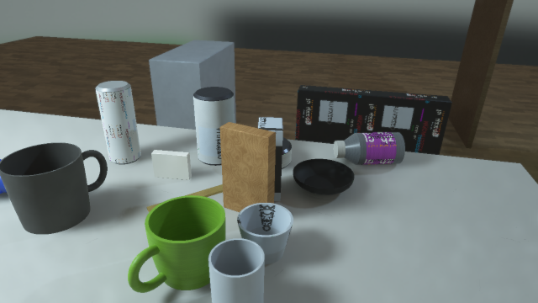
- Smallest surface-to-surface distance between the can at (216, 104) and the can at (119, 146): 4.0 inches
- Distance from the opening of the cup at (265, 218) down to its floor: 1.6 inches
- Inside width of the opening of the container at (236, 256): 1.9 inches
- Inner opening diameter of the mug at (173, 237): 3.0 inches
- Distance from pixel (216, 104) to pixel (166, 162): 4.7 inches
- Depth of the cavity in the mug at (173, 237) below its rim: 2.6 inches
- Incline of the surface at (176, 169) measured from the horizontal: 90°
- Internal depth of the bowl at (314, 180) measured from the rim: 0.8 inches
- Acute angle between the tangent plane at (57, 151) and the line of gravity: 2°
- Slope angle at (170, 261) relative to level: 86°
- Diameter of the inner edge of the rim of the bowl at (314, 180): 3.6 inches
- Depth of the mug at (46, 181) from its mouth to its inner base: 3.3 inches
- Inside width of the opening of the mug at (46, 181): 3.5 inches
